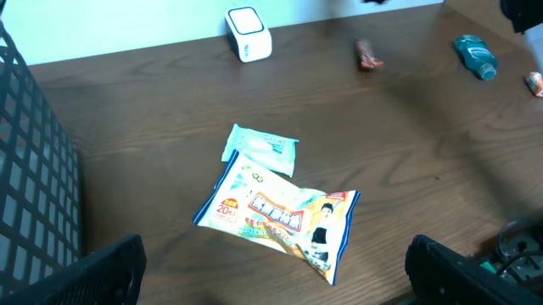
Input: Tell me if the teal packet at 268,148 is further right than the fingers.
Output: no
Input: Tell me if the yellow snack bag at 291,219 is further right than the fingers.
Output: yes
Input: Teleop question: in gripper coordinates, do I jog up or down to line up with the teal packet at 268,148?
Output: down
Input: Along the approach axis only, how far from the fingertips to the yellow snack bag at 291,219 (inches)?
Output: 10.1 in
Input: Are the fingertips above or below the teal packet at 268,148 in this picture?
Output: below
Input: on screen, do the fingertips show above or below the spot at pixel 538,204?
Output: below
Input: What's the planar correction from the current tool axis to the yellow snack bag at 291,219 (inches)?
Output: 1.0 in to the right, 7.9 in down
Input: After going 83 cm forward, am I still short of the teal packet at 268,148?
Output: no
